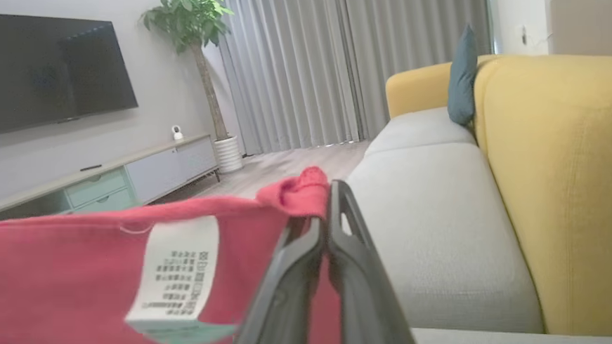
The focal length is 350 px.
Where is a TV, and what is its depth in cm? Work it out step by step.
Position in the image: (27, 70)
Endpoints: (20, 15), (41, 125)
Size in the image = sqrt((41 - 20)^2 + (125 - 15)^2) = 112 px
Physical size ≈ 74.8 cm
Distance from the camera = focal length * physical size / size in the image = 350 * 74.8 / 112 = 233.8 cm
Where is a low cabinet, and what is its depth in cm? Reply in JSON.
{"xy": [105, 187], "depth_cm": 236.4}
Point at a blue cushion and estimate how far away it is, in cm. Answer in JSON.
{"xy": [463, 74], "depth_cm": 175.3}
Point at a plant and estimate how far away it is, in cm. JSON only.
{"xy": [189, 17], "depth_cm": 333.1}
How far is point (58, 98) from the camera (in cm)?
240.2
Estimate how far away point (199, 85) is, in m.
3.860
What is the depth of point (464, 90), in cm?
174.0
